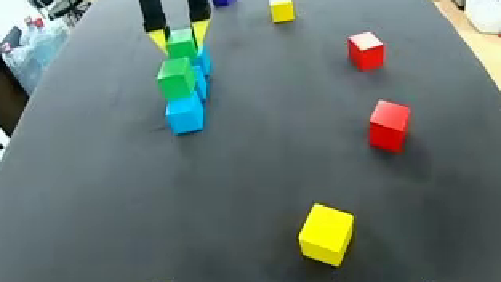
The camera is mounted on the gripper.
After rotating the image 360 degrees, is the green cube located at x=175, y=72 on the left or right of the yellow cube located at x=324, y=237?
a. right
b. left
b.

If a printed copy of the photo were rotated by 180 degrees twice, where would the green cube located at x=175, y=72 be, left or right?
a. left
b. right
a.

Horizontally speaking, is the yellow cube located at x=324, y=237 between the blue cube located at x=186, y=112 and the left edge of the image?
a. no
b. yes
a.

